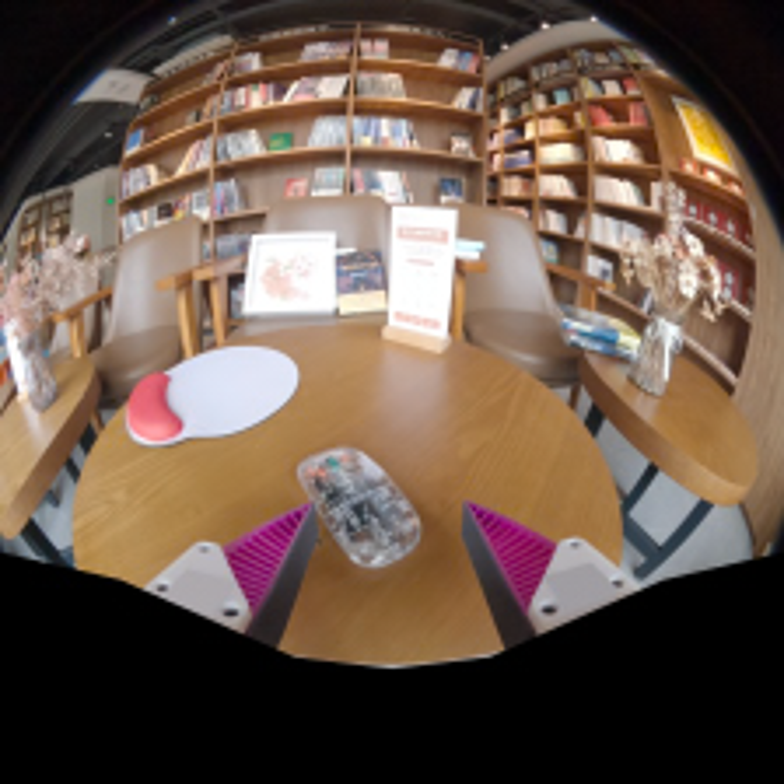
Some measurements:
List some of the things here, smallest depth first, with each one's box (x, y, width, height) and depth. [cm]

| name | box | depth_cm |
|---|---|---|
| white mouse pad | [126, 346, 172, 102] | 35.3 |
| white sign stand | [382, 206, 76, 148] | 44.1 |
| white picture frame | [245, 231, 91, 84] | 89.9 |
| dark book | [336, 252, 52, 63] | 93.5 |
| brown leather chair | [192, 196, 196, 150] | 96.9 |
| brown leather chair | [455, 203, 126, 182] | 105.9 |
| dark book | [438, 178, 28, 25] | 175.7 |

